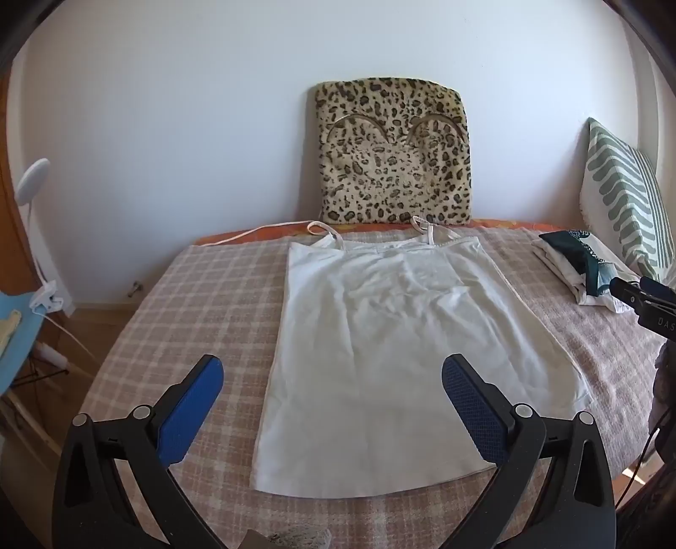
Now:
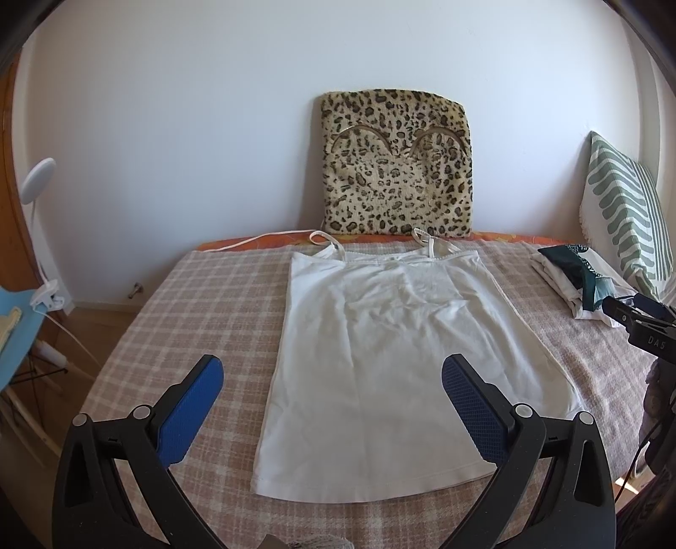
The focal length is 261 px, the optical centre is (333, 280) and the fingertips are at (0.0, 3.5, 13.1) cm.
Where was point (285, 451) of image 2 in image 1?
[284, 446]
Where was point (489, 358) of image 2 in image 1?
[492, 346]
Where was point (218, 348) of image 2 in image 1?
[216, 341]
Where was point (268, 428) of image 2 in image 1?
[267, 422]
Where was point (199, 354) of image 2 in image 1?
[197, 349]
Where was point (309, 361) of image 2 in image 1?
[308, 352]
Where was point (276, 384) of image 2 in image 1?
[275, 377]
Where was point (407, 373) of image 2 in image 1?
[408, 362]
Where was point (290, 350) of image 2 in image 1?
[288, 341]
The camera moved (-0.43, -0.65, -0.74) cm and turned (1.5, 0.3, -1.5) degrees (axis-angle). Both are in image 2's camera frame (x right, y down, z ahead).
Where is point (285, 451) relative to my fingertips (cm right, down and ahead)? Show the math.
Same point in image 1: (284, 446)
Lens distortion: too large to triangulate
Depth by eye ≈ 19.9 cm
Right of the camera ≈ -4.4 cm
Down from the camera ≈ 15.8 cm
From the fingertips = (right, down, depth) − fingertips = (-4.4, 15.8, 19.9) − (0.0, 3.5, 13.1) = (-4.4, 12.3, 6.8) cm
Would the fingertips close on that exact spot? no
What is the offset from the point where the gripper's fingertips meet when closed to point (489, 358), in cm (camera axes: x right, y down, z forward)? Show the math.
Same point in image 1: (492, 346)
Lens distortion: too large to triangulate
Depth by eye ≈ 27.1 cm
Right of the camera ≈ 19.3 cm
Down from the camera ≈ 9.7 cm
From the fingertips = (right, down, depth) − fingertips = (19.3, 9.7, 27.1) − (0.0, 3.5, 13.1) = (19.3, 6.2, 14.0) cm
Would the fingertips close on that exact spot? no
